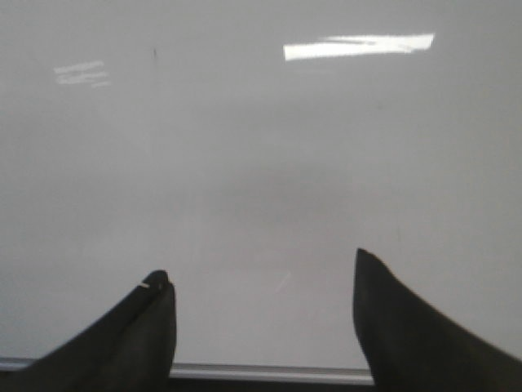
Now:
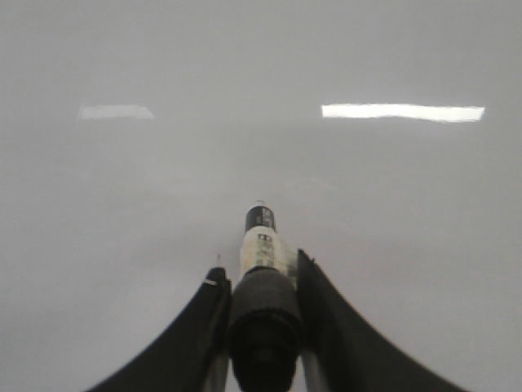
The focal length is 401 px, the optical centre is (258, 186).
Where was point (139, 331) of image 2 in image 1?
[106, 120]
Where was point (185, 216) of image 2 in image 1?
[127, 18]
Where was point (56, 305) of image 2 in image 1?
[37, 112]
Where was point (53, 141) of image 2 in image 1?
out of view
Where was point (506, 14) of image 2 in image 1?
out of view
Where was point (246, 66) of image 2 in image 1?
out of view
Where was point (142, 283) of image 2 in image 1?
[102, 80]
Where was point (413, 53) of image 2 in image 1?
out of view
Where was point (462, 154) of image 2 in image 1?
out of view
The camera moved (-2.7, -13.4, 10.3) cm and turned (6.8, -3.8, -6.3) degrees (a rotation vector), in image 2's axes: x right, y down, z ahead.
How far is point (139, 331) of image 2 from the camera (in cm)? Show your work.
Match in image 1: (106, 120)
Lens distortion: small
With the camera's turn undone = (106, 120) rotated by (-6.8, 3.8, 6.3) degrees = (143, 155)
Disparity in y = 155 − 331 = -176 px
Pixels from centre = 155 − 186 = -31 px
Depth = (focal length × move down − pixels from centre × move ahead) ÷ disparity = (401 × (-13.4) − (-31) × 10.3) ÷ (-176) = (-5373.4 − (-319.3)) ÷ (-176) = -5054.1 ÷ (-176) = 28.7 cm
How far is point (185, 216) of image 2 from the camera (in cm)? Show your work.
Match in image 1: (127, 18)
Lens distortion: small
With the camera's turn undone = (127, 18) rotated by (-6.8, 3.8, 6.3) degrees = (176, 63)
Disparity in y = 63 − 216 = -153 px
Pixels from centre = 63 − 186 = -123 px
Depth = (focal length × move down − pixels from centre × move ahead) ÷ disparity = (401 × (-13.4) − (-123) × 10.3) ÷ (-153) = (-5373.4 − (-1266.9)) ÷ (-153) = -4106.5 ÷ (-153) = 26.8 cm
